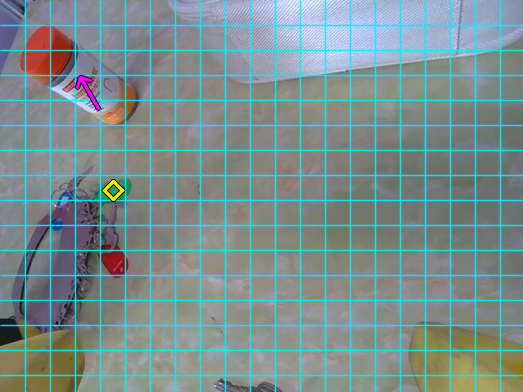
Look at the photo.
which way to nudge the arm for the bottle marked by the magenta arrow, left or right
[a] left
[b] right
[a] left

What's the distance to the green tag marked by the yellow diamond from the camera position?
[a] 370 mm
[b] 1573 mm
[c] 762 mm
[a] 370 mm

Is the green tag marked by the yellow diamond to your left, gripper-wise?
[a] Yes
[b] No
[a] Yes

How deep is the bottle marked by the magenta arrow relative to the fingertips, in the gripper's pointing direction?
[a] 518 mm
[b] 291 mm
[b] 291 mm

